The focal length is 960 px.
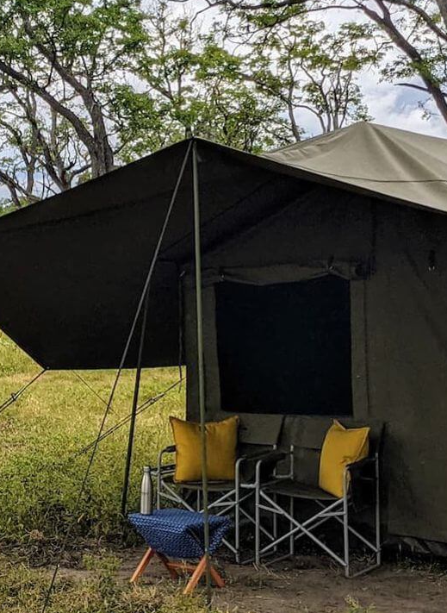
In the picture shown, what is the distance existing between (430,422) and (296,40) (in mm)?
12922

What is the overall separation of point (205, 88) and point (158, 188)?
14.2m

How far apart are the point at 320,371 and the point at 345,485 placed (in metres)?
0.78

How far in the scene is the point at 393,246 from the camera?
183 inches

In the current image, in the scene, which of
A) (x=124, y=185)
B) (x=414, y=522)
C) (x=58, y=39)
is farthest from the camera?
(x=58, y=39)

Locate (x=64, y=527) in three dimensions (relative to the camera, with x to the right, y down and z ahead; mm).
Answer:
(-834, 1153, 4982)

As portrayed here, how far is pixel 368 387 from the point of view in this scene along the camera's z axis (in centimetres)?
467

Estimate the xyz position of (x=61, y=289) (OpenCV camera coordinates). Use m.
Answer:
(-0.86, -0.09, 5.09)

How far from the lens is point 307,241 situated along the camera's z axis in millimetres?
4900

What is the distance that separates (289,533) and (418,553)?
625 mm

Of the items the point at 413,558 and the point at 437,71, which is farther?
the point at 437,71

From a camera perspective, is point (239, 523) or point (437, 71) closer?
point (239, 523)

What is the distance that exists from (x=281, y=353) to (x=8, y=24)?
12514 mm

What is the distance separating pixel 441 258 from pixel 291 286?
2.80 feet

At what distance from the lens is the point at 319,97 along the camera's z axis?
17.4 meters

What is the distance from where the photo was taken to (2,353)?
13784 mm

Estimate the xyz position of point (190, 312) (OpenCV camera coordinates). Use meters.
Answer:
(-0.19, 0.03, 5.42)

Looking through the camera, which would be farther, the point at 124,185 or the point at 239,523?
the point at 239,523

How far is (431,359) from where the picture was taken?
4495 mm

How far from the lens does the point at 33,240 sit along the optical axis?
4.50 meters

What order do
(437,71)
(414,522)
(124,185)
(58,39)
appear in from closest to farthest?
(124,185) → (414,522) → (437,71) → (58,39)

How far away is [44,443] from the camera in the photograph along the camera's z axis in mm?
7123

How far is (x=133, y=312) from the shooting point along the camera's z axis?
215 inches
